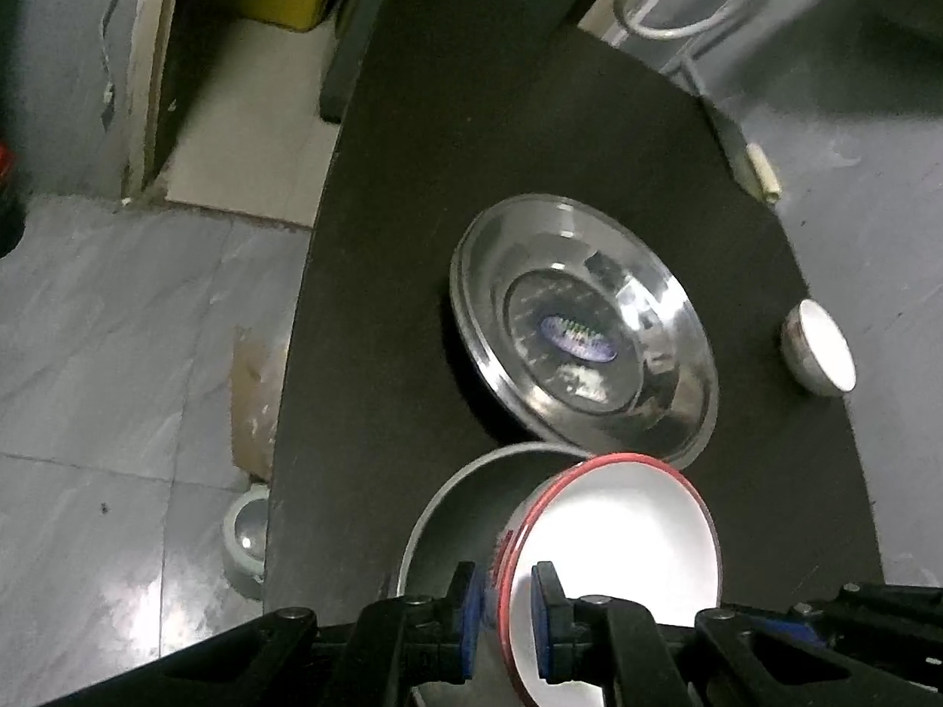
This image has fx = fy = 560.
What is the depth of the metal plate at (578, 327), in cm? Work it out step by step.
True size ≈ 16.1 cm
Opposite edges: (480, 216), (693, 459)
Size in the image = √((693 - 480)² + (459 - 216)²) = 323 px
Depth = focal length · true size / size in the image = 560 · 16.1 / 323 = 27.9 cm
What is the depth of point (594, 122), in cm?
42.4
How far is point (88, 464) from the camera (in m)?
0.742
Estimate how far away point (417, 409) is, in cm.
24.0
